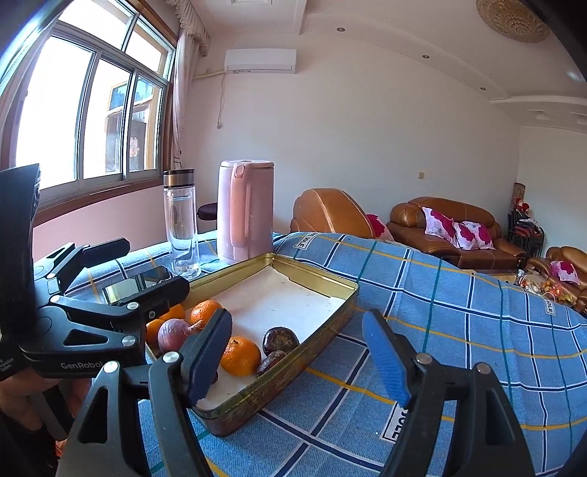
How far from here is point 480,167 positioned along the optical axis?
2.439m

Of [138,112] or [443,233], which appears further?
[443,233]

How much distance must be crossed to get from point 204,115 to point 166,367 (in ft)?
9.057

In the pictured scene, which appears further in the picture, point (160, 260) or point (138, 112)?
point (138, 112)

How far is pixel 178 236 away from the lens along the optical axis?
0.389 metres

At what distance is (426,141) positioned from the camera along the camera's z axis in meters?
2.336

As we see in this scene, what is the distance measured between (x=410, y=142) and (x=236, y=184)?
2.817 m

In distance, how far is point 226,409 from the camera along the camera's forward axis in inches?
5.51

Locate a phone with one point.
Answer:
[138,281]

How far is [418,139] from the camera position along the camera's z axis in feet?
7.635

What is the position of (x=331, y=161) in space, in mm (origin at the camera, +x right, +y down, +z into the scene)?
(408, -1044, 2413)

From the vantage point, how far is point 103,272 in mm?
347

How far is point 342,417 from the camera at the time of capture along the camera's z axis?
0.174 metres

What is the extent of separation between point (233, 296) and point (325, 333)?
177 mm

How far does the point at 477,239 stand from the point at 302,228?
2151 millimetres

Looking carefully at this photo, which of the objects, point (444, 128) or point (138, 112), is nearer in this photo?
point (138, 112)

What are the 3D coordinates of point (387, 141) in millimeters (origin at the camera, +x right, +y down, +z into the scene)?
(1107, -1358, 2339)

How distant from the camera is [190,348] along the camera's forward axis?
0.076 m
